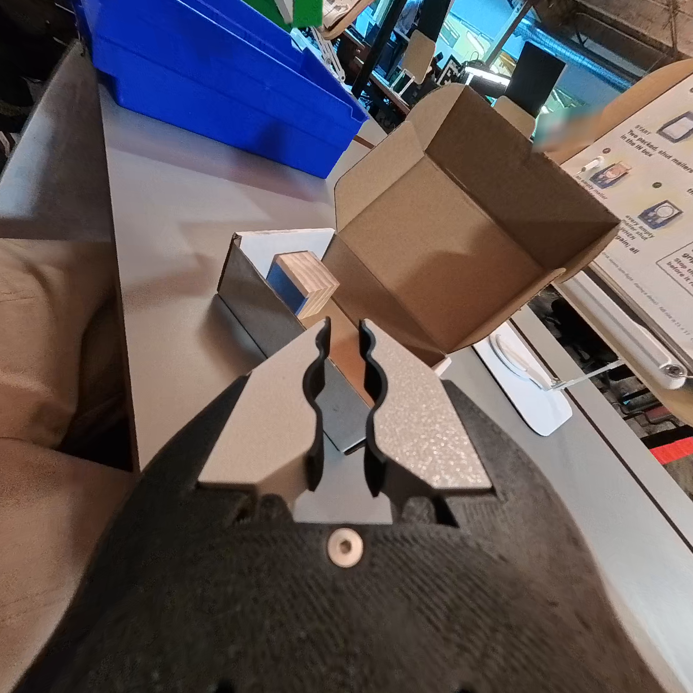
- point x=178, y=440 distance from viewpoint (centimetres): 7.3
- point x=262, y=75 vs point x=163, y=471 closest: point x=163, y=471
- sensor-to-point x=65, y=93 distance (centimetres): 49.5
- point x=685, y=210 distance from lens (centimetres): 27.1
